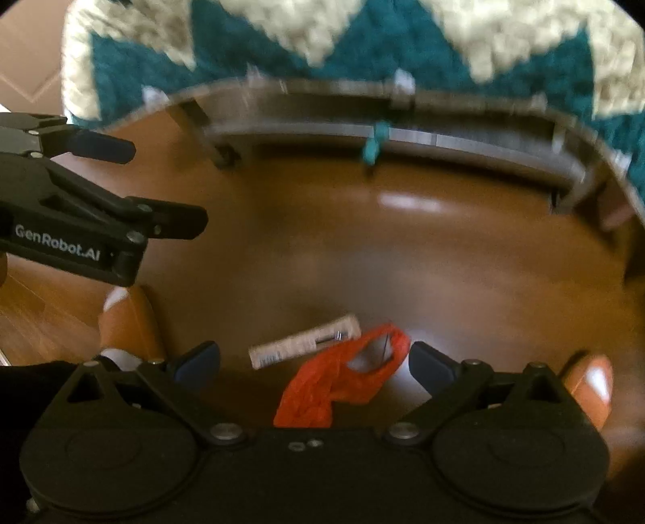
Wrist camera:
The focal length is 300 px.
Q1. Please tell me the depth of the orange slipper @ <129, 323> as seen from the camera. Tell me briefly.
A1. 16.0 inches.

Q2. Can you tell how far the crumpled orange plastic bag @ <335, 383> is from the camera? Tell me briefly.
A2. Roughly 13.8 inches.

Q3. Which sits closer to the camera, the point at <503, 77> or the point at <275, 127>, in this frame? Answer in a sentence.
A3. I'd say the point at <503, 77>.

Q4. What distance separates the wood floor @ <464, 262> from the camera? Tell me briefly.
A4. Around 14.7 inches.

